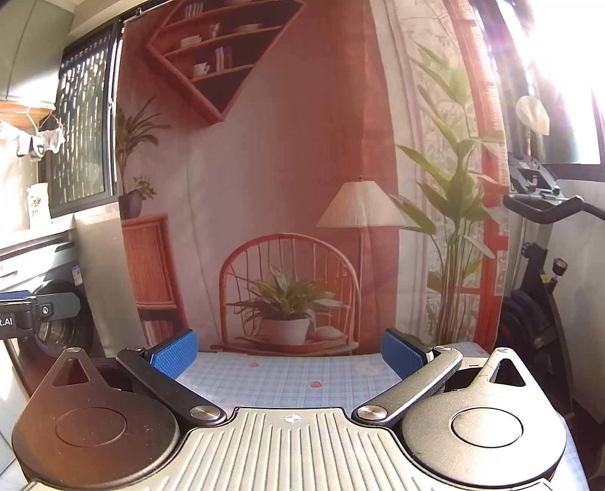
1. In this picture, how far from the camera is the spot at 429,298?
It's 774 mm away.
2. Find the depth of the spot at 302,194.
The depth is 734 mm.
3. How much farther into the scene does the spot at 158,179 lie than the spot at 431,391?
It's 699 mm deeper.
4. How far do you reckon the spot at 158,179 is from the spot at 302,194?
Roughly 439 mm.
